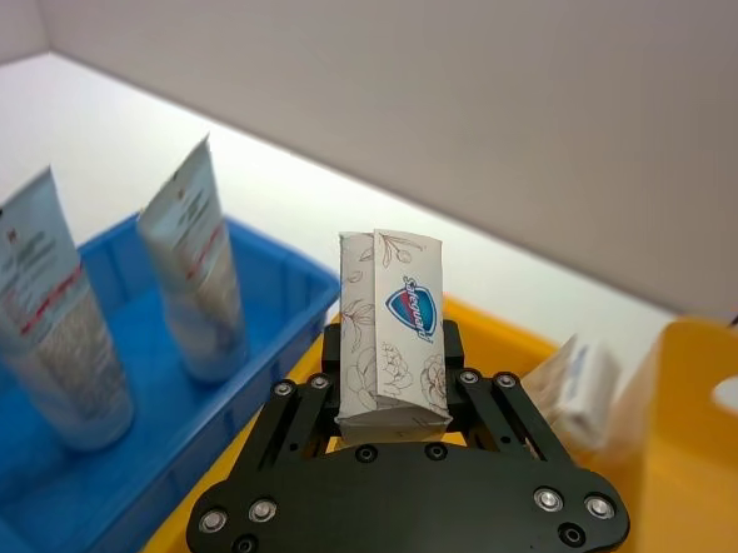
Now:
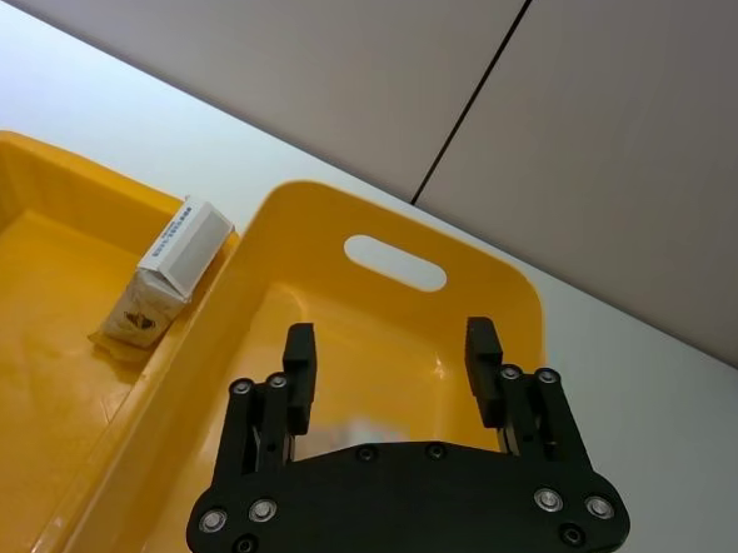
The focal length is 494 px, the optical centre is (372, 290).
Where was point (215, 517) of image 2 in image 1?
on the gripper
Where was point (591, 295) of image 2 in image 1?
out of view
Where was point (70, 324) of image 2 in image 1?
hidden
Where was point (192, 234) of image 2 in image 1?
[602, 375]
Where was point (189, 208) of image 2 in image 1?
[585, 346]
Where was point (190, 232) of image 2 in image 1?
[600, 372]
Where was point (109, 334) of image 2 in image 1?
hidden
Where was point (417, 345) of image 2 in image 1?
out of view
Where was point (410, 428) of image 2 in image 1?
out of view
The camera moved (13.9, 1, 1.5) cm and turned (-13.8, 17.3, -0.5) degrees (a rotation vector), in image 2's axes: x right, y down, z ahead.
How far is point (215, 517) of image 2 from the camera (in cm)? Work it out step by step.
Same point in image 1: it moves with the camera, so can't triangulate
Estimated depth ≈ 10.7 cm
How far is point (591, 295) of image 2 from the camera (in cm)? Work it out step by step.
Same point in image 1: out of view, so can't triangulate
Estimated depth ≈ 53.0 cm
